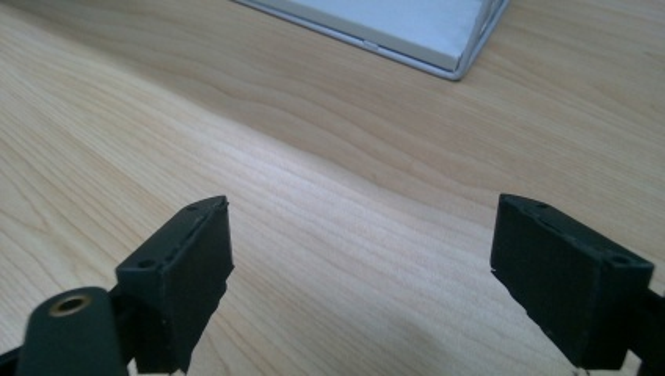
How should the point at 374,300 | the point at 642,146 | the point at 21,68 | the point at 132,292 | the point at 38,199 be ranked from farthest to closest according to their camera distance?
the point at 21,68, the point at 642,146, the point at 38,199, the point at 374,300, the point at 132,292

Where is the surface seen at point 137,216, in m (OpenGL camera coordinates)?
(-0.087, -0.013, -0.152)

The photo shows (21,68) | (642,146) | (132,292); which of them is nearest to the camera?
(132,292)

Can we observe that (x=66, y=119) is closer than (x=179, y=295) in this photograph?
No

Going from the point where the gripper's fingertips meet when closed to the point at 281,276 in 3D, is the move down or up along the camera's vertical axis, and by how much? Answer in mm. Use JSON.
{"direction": "down", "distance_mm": 30}

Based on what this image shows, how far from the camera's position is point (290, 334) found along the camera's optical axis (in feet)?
0.414

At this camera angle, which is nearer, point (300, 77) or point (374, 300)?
point (374, 300)

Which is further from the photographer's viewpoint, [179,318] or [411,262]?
[411,262]

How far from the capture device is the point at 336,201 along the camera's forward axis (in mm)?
158

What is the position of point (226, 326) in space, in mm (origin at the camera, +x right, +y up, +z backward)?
(-39, -52, -127)

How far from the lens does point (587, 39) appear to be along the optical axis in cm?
23.4

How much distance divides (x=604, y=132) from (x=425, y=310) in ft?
0.483

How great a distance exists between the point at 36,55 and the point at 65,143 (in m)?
0.087

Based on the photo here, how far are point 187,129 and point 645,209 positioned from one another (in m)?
0.228

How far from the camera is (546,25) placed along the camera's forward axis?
0.243m

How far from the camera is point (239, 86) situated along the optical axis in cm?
20.0

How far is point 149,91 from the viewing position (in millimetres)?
197

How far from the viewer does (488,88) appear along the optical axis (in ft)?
0.666

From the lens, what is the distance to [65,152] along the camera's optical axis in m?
0.170

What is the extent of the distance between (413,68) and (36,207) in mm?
210

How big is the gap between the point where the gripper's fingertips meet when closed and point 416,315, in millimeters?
52

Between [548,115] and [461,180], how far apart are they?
0.075 metres

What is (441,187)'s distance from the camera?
6.43 inches

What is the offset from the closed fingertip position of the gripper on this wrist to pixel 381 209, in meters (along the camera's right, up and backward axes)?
(0.014, -0.003, -0.044)

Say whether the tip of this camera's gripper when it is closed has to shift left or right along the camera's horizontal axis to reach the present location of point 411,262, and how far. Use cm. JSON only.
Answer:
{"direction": "right", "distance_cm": 2.5}

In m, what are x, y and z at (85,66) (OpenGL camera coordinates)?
(-0.151, 0.074, -0.208)
